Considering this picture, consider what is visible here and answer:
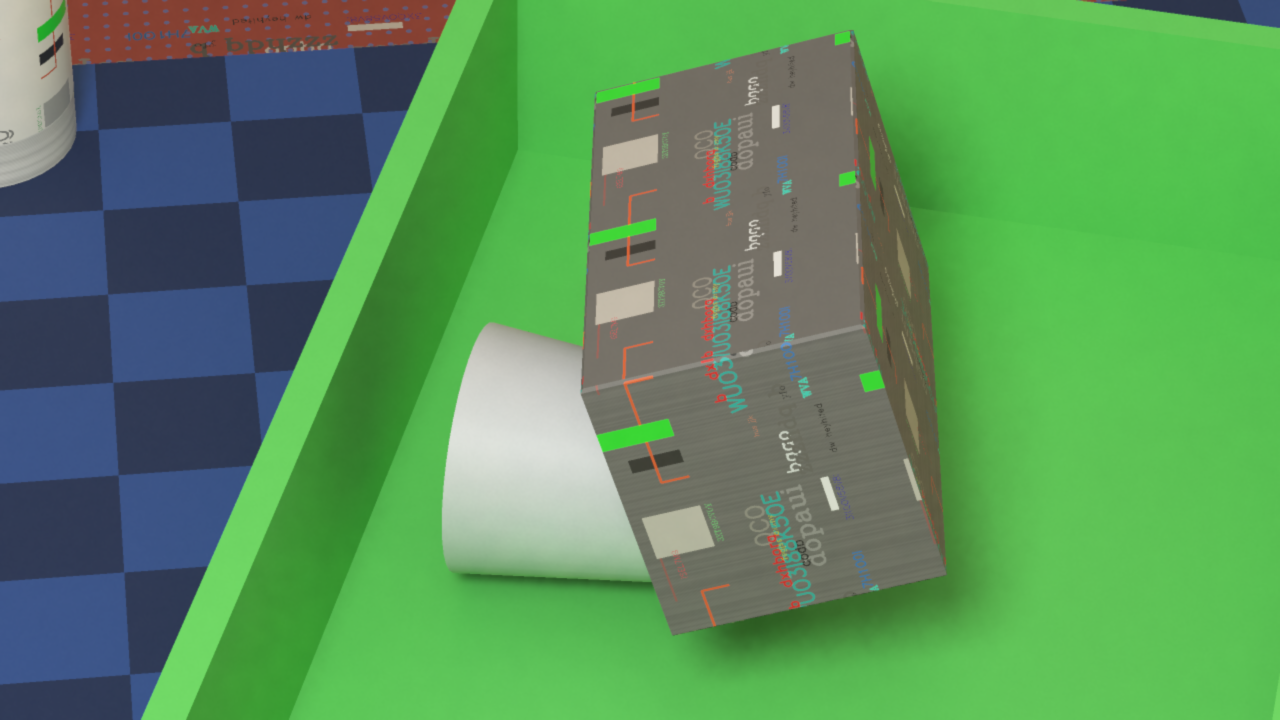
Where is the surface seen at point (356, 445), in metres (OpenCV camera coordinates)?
(-0.073, 0.022, 1.159)

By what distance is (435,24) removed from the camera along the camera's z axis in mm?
2910

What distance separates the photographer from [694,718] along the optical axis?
1.132 m

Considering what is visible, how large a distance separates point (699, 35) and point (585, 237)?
66 mm

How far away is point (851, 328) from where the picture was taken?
1.029 meters

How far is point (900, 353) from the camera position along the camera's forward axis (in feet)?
3.540

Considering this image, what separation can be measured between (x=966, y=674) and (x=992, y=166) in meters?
0.190

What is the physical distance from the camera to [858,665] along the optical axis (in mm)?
1147

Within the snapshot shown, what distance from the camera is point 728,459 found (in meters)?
1.051

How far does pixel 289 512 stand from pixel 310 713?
0.062 m

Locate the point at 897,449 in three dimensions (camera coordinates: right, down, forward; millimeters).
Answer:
(60, 21, 1048)

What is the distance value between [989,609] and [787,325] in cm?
15.7

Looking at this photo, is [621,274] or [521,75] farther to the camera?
[521,75]

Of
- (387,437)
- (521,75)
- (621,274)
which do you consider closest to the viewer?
(621,274)

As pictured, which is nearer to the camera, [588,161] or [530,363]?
[530,363]

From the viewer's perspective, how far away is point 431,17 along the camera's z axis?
2916 millimetres

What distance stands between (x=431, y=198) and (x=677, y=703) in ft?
0.524

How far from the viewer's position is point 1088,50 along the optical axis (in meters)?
1.247

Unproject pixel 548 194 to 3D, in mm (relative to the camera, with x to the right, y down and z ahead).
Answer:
(-26, -47, 1296)

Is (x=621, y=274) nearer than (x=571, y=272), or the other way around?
(x=621, y=274)

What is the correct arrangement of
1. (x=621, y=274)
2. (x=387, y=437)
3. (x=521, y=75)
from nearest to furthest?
(x=621, y=274)
(x=387, y=437)
(x=521, y=75)

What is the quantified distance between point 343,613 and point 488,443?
6.6cm

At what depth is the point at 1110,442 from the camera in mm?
1216
